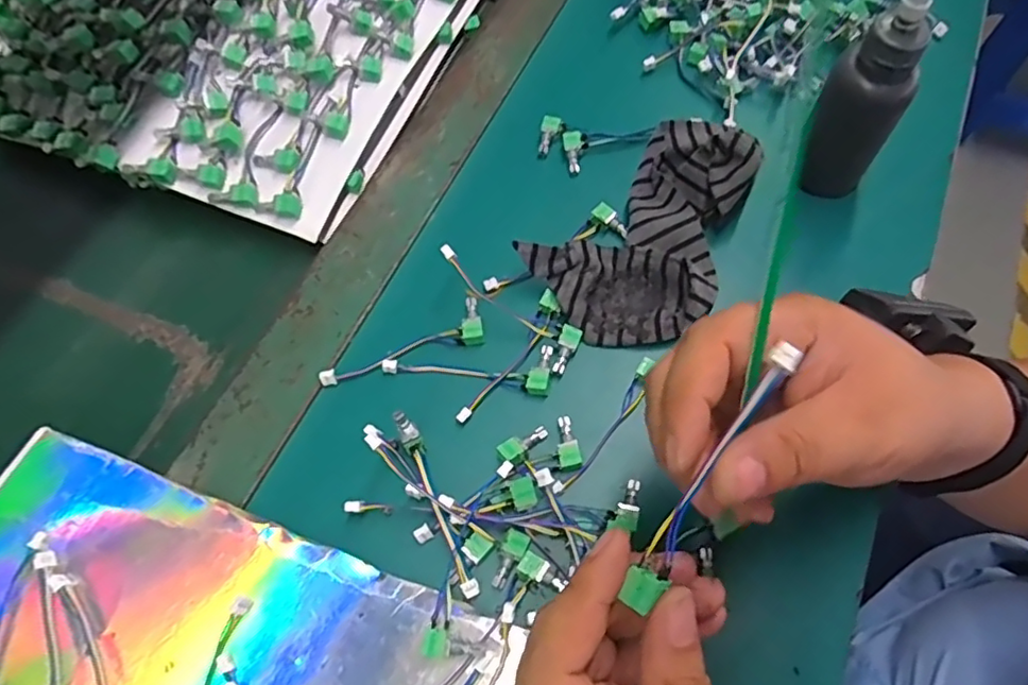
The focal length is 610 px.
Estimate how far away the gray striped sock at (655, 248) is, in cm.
36.2
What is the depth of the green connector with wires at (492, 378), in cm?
33.6
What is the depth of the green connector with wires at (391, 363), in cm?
34.4
